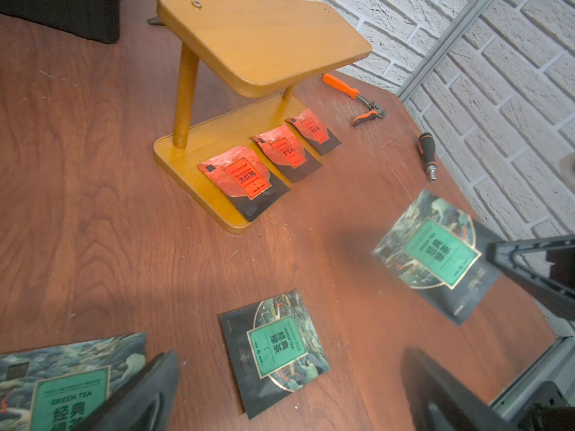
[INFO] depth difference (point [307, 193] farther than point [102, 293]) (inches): 6.5
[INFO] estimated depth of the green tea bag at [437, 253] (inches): 7.9
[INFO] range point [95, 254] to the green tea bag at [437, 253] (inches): 11.4
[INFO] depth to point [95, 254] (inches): 8.1
